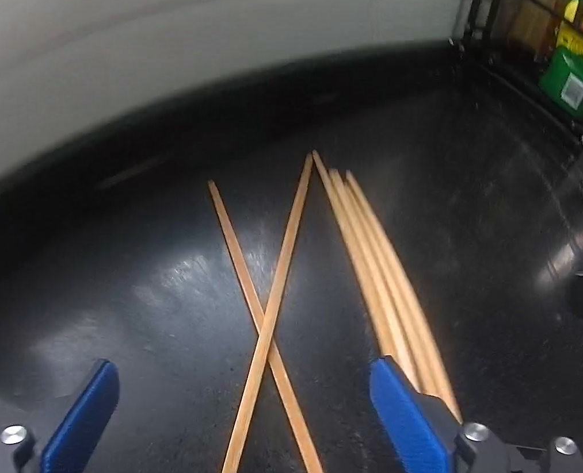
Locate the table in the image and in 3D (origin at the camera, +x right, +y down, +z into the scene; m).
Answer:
[67,296], at (-0.133, 0.034, 0.177)

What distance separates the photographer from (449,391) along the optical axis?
6.49 inches

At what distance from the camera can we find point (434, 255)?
0.734 ft

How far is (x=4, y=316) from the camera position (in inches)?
6.36

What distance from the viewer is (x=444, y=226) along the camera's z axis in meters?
0.240

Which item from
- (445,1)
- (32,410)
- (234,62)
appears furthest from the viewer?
(445,1)

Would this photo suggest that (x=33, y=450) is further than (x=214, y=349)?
No

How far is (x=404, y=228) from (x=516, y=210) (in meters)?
0.128

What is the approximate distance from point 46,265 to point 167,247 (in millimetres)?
84

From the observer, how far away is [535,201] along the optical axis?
280 mm

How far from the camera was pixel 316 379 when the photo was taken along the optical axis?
0.166m

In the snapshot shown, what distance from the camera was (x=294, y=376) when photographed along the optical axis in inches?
6.54

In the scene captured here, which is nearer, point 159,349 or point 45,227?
point 159,349

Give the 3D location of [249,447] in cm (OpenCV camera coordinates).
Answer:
(-1.7, 9.7, 14.2)

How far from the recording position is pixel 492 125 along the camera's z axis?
1.162 feet

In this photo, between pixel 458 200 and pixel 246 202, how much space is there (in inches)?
6.55

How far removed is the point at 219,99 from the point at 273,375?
8.15 inches

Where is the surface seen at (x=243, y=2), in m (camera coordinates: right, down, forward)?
(-0.029, -0.178, 0.223)
